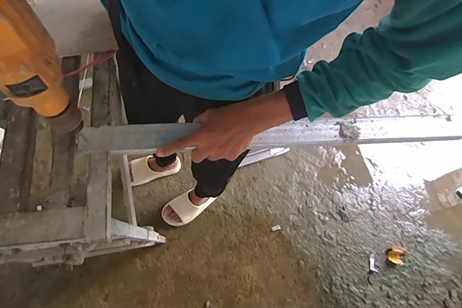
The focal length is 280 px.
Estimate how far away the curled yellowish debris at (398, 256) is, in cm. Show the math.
Endpoints: (387, 249), (405, 255)
Actual span ≈ 8.2 cm
Span in pixels = √((405 − 387)² + (255 − 249)²) = 19 px
Depth = focal length × actual span ÷ span in pixels = 280 × 8.2 ÷ 19 = 120.8 cm
